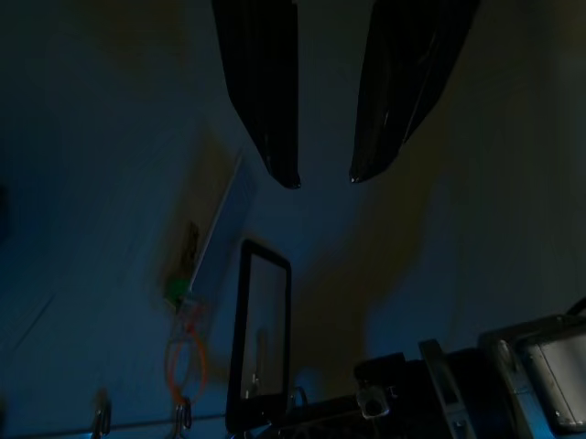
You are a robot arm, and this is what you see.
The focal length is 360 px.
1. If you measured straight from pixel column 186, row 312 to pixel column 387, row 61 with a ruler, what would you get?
20.4 centimeters
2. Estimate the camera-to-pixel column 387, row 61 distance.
7.1 centimeters
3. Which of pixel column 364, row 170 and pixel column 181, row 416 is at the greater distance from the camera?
pixel column 181, row 416
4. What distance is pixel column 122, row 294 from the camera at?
21.3 centimeters
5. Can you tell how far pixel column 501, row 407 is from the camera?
16.0 centimeters
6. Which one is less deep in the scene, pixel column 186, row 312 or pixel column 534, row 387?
pixel column 534, row 387
